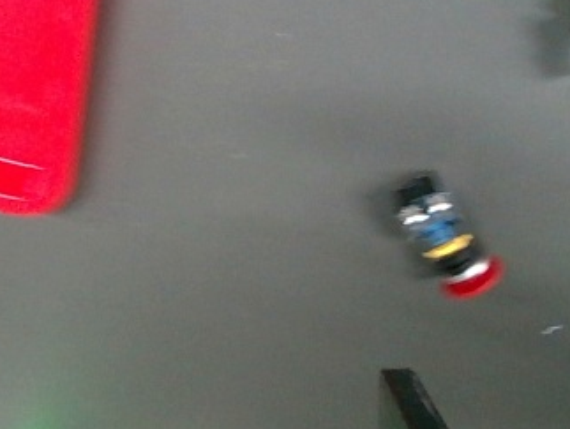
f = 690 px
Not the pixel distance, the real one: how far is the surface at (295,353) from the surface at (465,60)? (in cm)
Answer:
24.6 cm
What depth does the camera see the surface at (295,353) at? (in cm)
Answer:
52.5 cm
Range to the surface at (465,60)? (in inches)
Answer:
16.5 in
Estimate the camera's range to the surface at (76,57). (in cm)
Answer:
40.9 cm
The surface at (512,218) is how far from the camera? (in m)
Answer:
0.466 m
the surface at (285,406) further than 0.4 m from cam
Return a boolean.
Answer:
true
